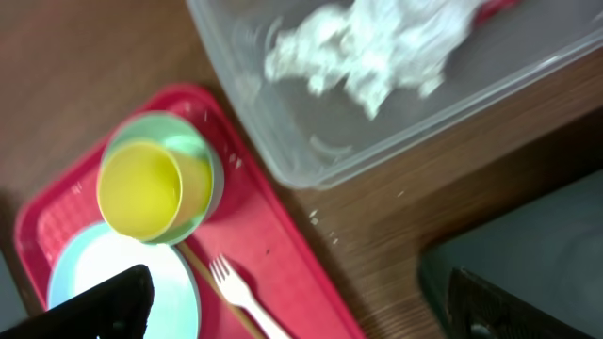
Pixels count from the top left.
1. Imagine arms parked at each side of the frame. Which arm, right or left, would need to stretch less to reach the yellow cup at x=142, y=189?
left
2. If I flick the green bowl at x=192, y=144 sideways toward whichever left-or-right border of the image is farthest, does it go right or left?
right
